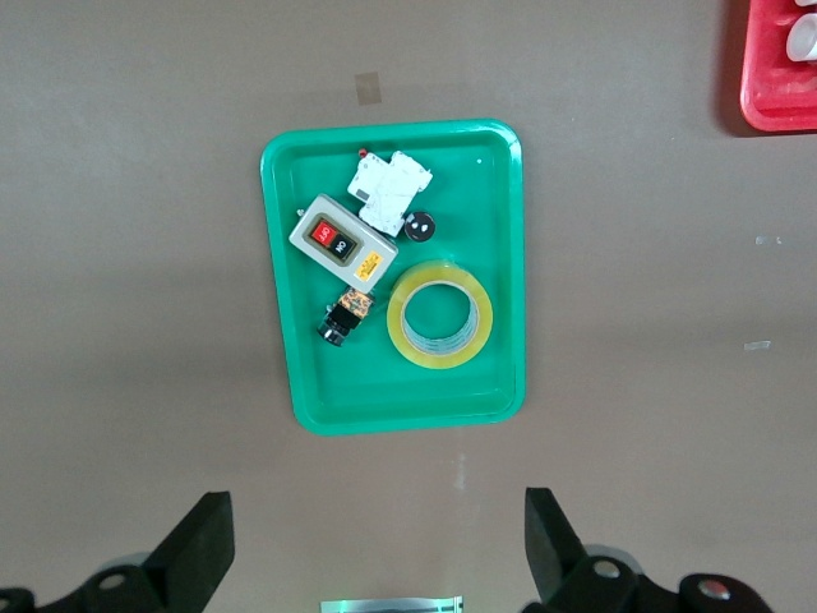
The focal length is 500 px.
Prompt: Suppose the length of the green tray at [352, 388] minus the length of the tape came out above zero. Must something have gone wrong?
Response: no

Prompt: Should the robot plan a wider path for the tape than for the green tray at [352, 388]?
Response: no

